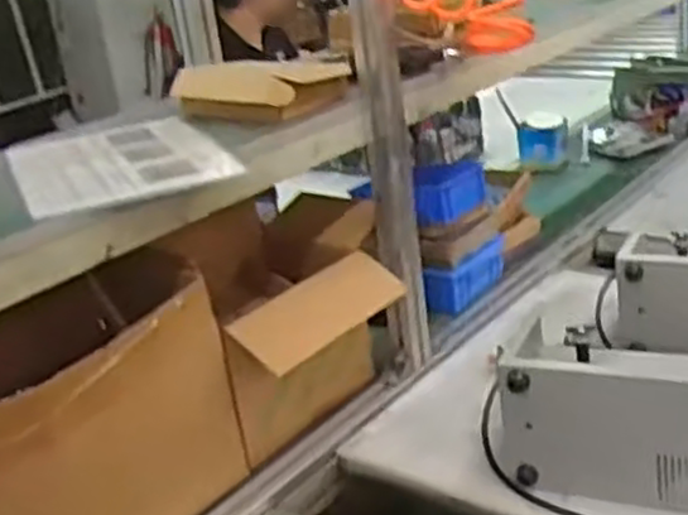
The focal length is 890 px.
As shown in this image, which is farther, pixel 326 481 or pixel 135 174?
pixel 326 481

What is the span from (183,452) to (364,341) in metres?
0.320

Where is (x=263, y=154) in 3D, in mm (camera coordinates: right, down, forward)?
(-93, -119, 1037)

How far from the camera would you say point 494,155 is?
2.145 meters

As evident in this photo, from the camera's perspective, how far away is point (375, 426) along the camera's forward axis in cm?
116.4

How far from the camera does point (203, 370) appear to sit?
1.013 meters

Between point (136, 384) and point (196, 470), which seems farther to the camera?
point (196, 470)

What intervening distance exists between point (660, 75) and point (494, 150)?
44.3cm

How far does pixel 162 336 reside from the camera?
3.102ft

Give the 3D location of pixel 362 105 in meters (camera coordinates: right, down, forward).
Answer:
(0.025, -0.198, 1.152)

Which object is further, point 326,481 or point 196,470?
point 326,481

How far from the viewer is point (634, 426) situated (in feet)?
3.066

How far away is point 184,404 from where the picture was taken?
997 millimetres

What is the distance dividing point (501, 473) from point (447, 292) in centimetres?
41.6

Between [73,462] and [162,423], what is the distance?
0.108 metres

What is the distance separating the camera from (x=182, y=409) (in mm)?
998

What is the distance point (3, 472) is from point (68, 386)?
9.1cm

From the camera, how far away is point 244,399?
1.078 m

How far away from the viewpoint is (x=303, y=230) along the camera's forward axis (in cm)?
135.7

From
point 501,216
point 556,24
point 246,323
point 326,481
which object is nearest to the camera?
point 246,323

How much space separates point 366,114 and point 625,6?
106.3cm

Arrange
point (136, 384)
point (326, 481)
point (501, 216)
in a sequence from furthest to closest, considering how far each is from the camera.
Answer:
point (501, 216) → point (326, 481) → point (136, 384)

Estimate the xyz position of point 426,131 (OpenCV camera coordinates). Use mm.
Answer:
(185, -283, 1991)
